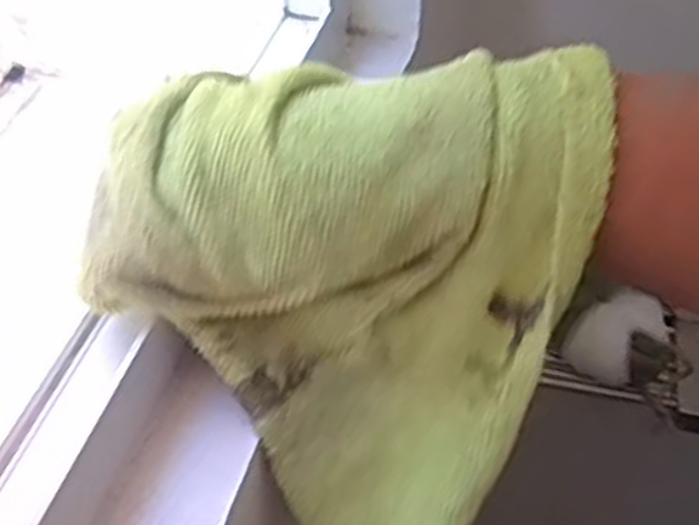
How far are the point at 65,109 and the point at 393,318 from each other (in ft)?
8.842

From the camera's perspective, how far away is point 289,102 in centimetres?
27.7

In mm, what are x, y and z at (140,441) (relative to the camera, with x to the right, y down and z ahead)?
(-69, 59, 303)

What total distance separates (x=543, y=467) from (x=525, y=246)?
4.356 feet

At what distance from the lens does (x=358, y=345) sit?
0.314 metres

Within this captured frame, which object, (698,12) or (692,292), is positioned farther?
(698,12)

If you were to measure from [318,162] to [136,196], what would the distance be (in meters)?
0.056

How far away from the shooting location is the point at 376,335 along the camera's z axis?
0.312 metres

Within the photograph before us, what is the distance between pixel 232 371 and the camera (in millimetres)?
304

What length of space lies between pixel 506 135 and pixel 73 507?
0.569 feet

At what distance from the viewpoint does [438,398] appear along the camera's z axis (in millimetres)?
327

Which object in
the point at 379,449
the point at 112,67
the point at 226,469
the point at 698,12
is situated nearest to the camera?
the point at 226,469

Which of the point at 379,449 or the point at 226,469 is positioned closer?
the point at 226,469

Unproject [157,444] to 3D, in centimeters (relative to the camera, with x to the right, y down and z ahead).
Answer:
(-6.4, 6.1, 30.6)

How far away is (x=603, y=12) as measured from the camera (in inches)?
46.11

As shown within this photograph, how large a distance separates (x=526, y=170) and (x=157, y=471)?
0.151 m

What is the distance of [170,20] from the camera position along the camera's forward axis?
9.034 feet

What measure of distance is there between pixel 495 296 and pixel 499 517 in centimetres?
140.2

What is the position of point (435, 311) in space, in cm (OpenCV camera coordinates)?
(2.8, 1.6, 30.7)

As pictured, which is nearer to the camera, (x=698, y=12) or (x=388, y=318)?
(x=388, y=318)

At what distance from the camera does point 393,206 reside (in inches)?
10.79

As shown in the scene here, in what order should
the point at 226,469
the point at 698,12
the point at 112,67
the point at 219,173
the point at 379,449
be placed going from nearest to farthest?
the point at 219,173, the point at 226,469, the point at 379,449, the point at 698,12, the point at 112,67

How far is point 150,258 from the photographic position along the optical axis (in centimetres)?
27.8
